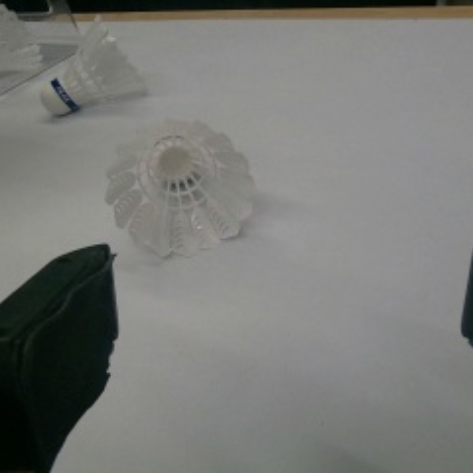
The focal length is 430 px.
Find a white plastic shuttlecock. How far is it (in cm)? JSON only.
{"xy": [180, 192], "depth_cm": 19.5}
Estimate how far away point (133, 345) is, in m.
0.170
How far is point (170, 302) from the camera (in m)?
0.183
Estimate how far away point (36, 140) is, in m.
0.319
